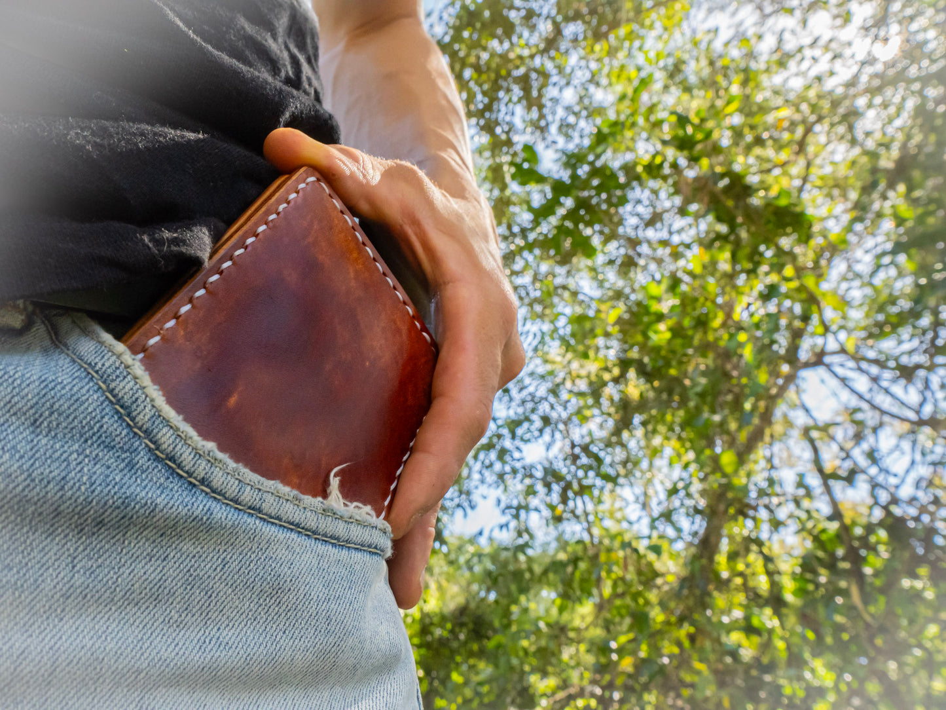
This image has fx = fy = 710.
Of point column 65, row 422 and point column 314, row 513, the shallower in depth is point column 65, row 422.
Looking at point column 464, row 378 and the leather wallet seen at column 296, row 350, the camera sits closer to the leather wallet seen at column 296, row 350.
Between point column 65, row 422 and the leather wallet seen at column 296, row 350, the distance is 8.1 cm.
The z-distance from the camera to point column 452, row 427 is 29.2 cm.
